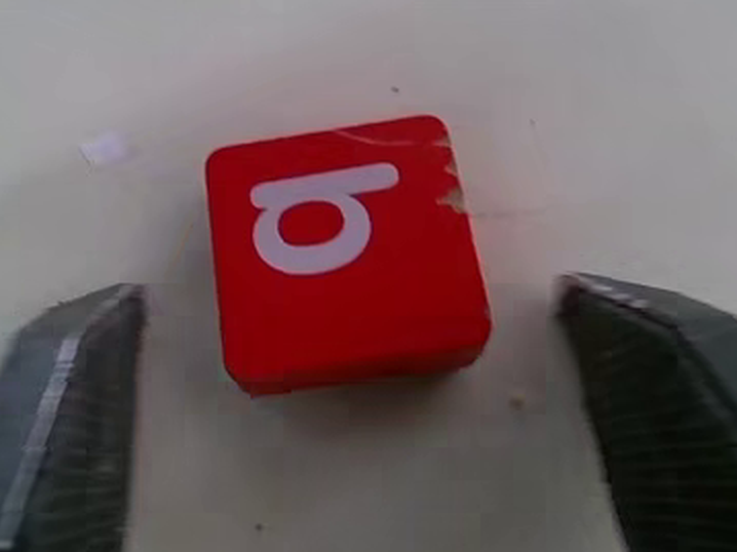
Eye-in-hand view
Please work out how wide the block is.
around 3.1 centimetres
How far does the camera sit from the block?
around 9.8 centimetres
